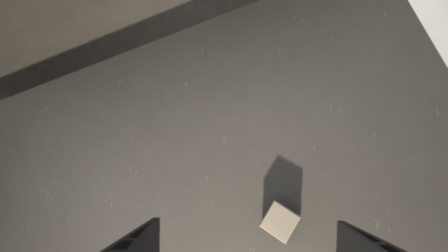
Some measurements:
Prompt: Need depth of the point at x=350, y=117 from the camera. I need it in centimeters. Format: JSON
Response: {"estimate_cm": 42.4}

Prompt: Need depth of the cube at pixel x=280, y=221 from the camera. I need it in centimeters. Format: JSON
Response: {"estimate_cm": 37.0}

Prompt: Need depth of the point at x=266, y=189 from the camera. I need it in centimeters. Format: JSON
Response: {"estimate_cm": 42.6}

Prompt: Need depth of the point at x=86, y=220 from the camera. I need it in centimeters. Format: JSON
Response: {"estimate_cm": 48.8}

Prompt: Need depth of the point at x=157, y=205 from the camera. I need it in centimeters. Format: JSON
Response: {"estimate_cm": 46.3}

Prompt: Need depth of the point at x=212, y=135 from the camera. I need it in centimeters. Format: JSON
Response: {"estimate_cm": 47.3}

